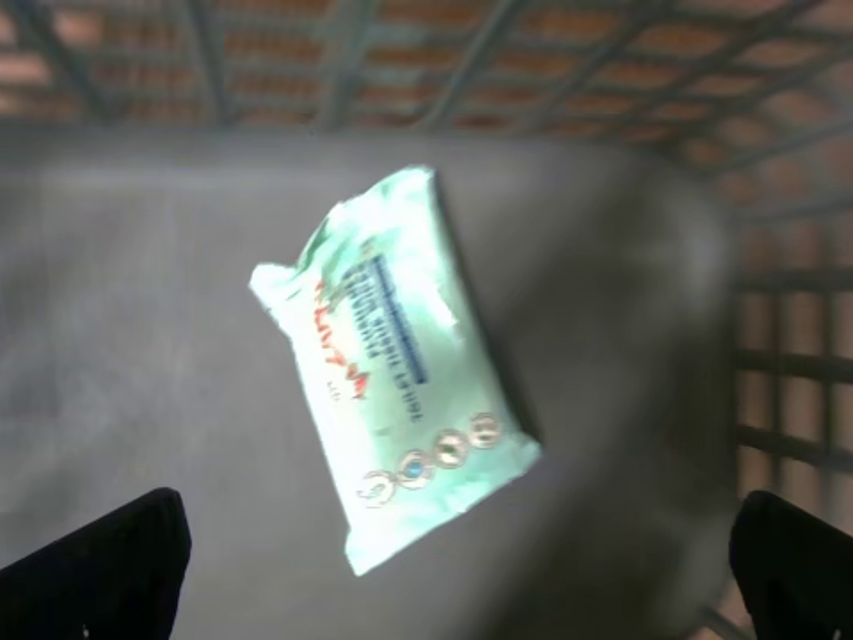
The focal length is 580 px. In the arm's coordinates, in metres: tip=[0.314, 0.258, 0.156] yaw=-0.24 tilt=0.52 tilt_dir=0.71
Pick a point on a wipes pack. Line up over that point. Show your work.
Wipes pack: pixel (393, 363)
Going straight down, the gripper lands at: (346, 396)
Offset right in the picture ≈ 0.018 m
Offset up in the picture ≈ 0.012 m
Picture right, in the arm's axes = (cos(yaw), sin(yaw)) = (cos(-0.24), sin(-0.24)) = (0.971, -0.238)
Picture up, in the arm's axes = (-sin(yaw), cos(yaw)) = (0.238, 0.971)
Move = offset right * picture right + offset up * picture up = 0.018 * (0.971, -0.238) + 0.012 * (0.238, 0.971) = (0.020, 0.007) m
Target = tip + move = (0.314, 0.258) + (0.020, 0.007) = (0.334, 0.265) m
Length of the move = sqrt(0.020^2 + 0.007^2) = 0.021 m
Lined up already (within 0.02 m)? 0.021 >= 0.02, so no
